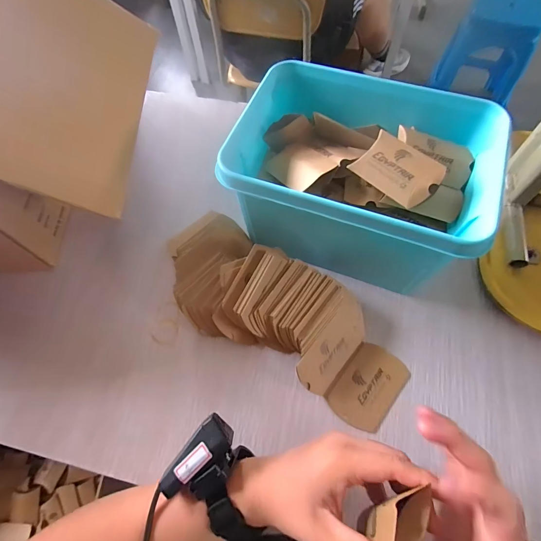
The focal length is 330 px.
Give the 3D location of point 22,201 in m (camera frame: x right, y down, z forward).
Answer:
(-0.312, -0.086, 0.413)

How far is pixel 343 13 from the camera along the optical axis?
43.39 inches

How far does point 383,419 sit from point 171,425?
0.240 meters

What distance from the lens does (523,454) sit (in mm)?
354

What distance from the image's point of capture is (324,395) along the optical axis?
1.256ft

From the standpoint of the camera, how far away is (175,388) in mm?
395

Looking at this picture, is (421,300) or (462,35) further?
(462,35)

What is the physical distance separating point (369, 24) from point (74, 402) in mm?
1723

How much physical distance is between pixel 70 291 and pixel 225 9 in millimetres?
915

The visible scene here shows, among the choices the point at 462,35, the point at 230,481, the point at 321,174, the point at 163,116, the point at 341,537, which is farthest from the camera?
the point at 462,35

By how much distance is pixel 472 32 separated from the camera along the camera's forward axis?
1341 mm

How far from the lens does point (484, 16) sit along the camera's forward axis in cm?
128.6

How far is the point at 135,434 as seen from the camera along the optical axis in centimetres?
37.7

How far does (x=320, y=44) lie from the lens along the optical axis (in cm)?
110.6

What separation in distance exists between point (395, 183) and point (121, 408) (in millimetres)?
399

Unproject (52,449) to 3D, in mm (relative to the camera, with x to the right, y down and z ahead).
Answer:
(-244, 201, 369)

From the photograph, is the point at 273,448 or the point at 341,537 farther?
the point at 273,448

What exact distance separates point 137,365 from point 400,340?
331 mm

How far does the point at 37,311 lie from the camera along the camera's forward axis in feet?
1.480

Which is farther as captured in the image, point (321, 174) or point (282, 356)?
point (282, 356)

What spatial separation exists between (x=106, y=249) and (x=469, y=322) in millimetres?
512

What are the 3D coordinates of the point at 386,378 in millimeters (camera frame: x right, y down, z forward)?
(137, 127, 389)

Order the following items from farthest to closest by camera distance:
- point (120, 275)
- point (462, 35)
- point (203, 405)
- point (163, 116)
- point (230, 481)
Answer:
point (462, 35) → point (163, 116) → point (120, 275) → point (203, 405) → point (230, 481)
